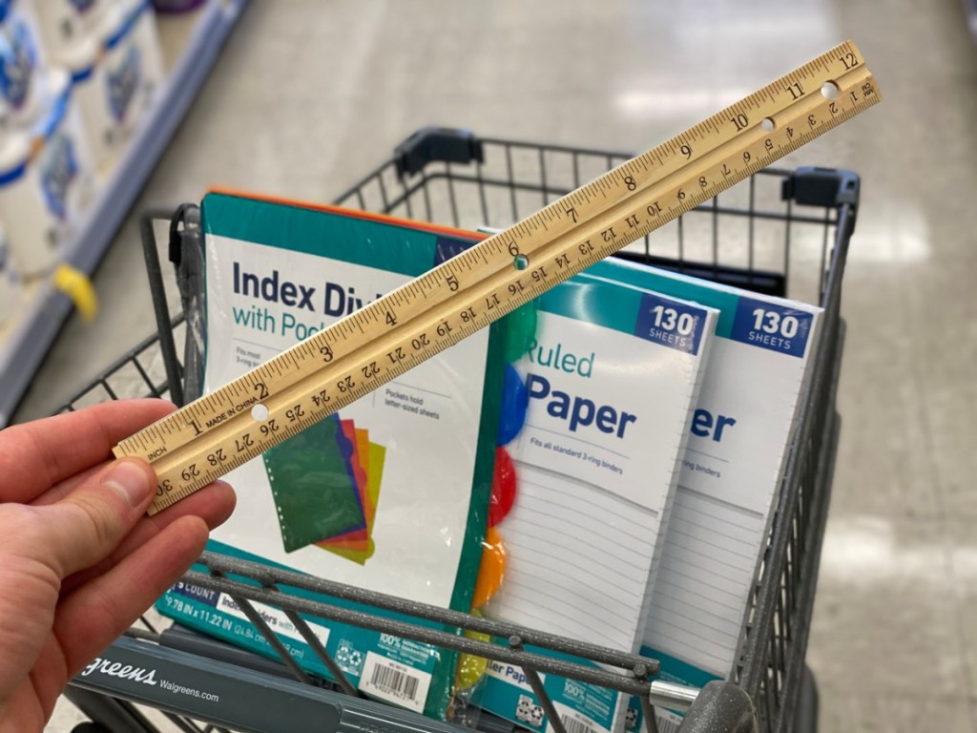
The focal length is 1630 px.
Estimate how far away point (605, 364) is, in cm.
81.2
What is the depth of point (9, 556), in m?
0.66
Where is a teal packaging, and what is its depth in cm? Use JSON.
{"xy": [400, 419], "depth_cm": 86.9}
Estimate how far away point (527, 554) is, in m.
0.86
